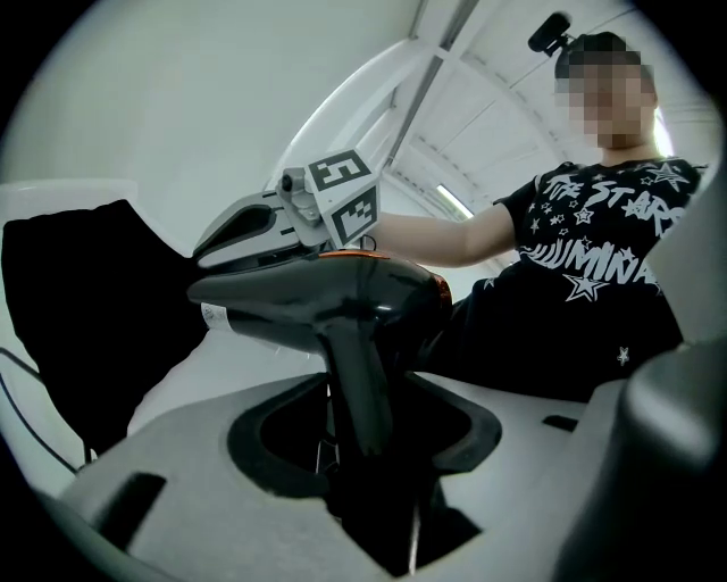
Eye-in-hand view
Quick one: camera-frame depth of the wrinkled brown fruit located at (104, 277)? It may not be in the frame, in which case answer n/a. n/a
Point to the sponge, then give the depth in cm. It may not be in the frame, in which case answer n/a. n/a
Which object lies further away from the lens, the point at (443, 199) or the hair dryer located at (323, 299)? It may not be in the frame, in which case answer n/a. That would be the point at (443, 199).
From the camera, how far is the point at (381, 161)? Estimated at 220.6 centimeters.
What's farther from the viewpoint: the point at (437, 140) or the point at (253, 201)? It's the point at (437, 140).
